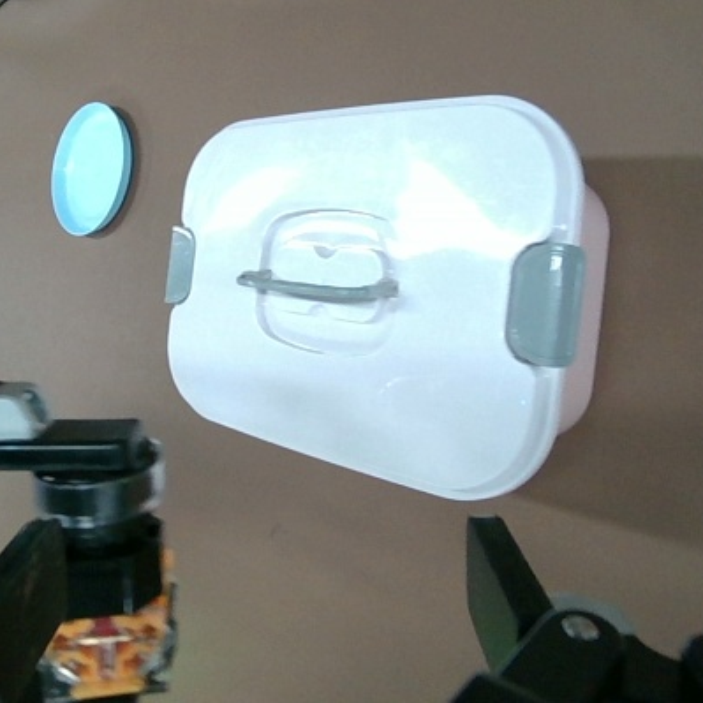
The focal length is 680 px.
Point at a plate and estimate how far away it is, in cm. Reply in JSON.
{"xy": [92, 161], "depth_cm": 94.0}
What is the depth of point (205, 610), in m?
0.738
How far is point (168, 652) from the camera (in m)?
0.184
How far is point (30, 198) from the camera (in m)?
1.072
